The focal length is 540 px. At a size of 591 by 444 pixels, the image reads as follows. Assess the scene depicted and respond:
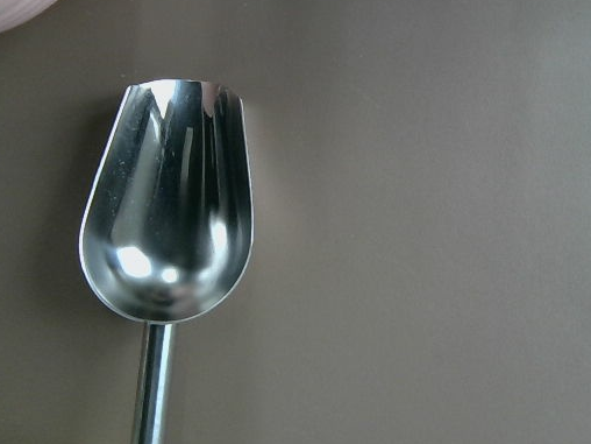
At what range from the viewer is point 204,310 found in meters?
0.311

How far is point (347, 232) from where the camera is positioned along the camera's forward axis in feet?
1.142

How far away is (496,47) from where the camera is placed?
0.337 metres

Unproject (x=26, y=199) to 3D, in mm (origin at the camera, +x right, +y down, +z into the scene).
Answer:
(-173, -14, 355)

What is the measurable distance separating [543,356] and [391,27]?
0.773 feet

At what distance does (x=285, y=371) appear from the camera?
35.5 cm

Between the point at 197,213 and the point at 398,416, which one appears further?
the point at 398,416

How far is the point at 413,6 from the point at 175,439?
12.62 inches

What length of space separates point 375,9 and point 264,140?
0.109m

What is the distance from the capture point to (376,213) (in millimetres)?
347

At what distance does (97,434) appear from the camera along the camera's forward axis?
0.362m

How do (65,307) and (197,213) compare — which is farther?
(65,307)

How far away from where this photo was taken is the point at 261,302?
0.353 metres

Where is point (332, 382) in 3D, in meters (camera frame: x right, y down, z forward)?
(0.024, 0.105, 0.355)

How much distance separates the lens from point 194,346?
1.170ft

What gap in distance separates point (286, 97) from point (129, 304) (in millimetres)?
158

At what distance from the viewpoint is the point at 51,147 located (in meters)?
0.352

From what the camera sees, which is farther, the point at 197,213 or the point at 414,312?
the point at 414,312

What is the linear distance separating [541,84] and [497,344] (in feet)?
0.561

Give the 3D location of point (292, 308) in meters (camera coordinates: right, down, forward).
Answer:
(-0.002, 0.056, 0.353)

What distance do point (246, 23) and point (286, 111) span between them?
2.41 inches
